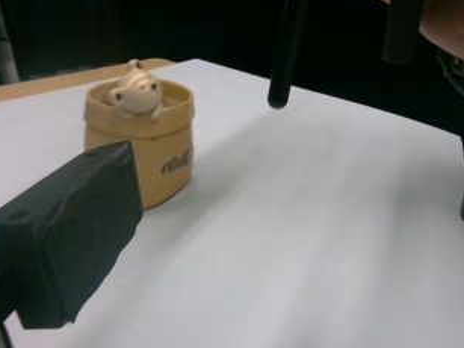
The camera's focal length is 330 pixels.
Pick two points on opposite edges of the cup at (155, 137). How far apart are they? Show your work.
Physical span ≈ 9.5 cm
Edges: (102, 84), (190, 172)
Apparent span = √((190 - 102)² + (172 - 84)²) = 124 px
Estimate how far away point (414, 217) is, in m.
0.305
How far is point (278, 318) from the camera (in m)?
0.190
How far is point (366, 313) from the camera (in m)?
0.203
